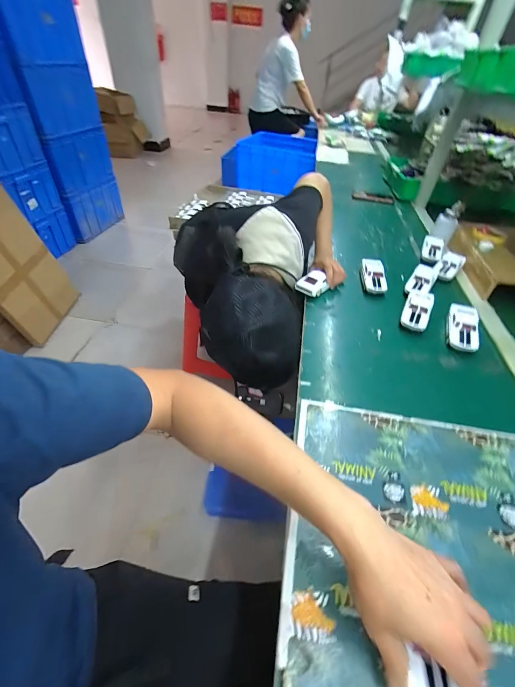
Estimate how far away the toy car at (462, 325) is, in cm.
62.8
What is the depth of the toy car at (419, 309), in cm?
66.8
